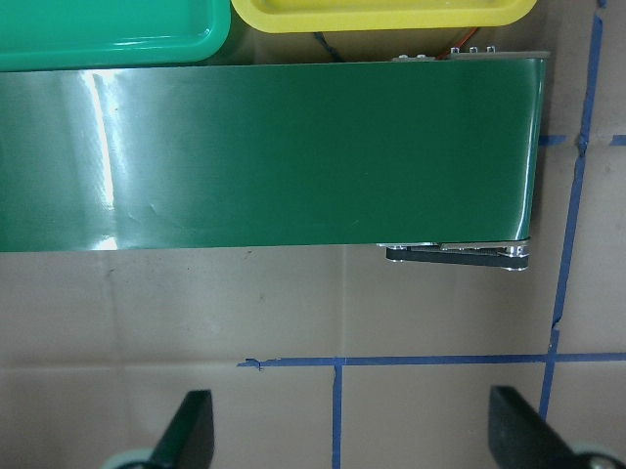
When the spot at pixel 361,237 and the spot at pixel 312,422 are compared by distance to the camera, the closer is the spot at pixel 361,237.
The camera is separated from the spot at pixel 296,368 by 50.9 centimetres.
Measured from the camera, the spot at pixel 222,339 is 49.8 centimetres away.
